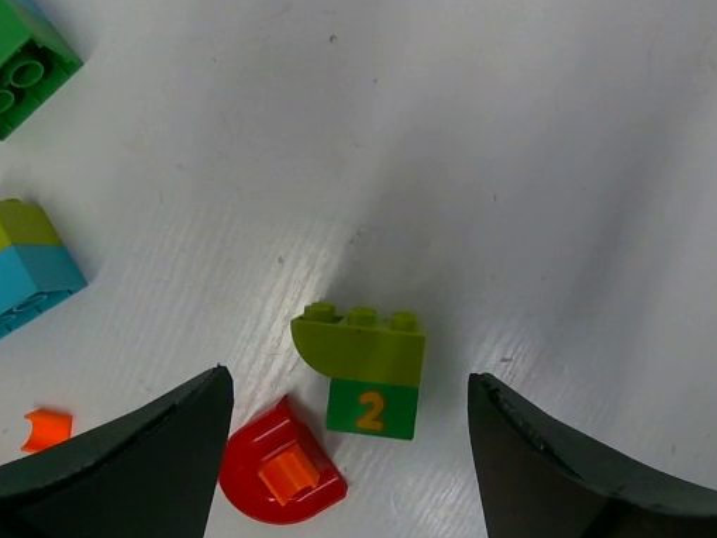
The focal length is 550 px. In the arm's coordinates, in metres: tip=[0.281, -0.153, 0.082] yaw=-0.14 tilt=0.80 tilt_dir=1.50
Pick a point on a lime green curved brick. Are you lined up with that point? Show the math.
Lime green curved brick: at (361, 348)
Where the gripper would land if lowered straight down: (363, 357)
Error right in the image ≈ 0.000 m
Error up in the image ≈ 0.003 m
Image right, in the arm's axes = (cos(yaw), sin(yaw)) = (cos(-0.14), sin(-0.14)) = (0.990, -0.140)
Image up, in the arm's axes = (-sin(yaw), cos(yaw)) = (0.140, 0.990)
Move = error right × image right + error up × image up = 0.000 × (0.990, -0.140) + 0.003 × (0.140, 0.990) = (0.000, 0.003) m
Goal = tip + move = (0.281, -0.153) + (0.000, 0.003) = (0.281, -0.150) m
Distance to move = √(0.000² + 0.003²) = 0.003 m
Lined up (within 0.02 m)? 0.003 < 0.02, so yes
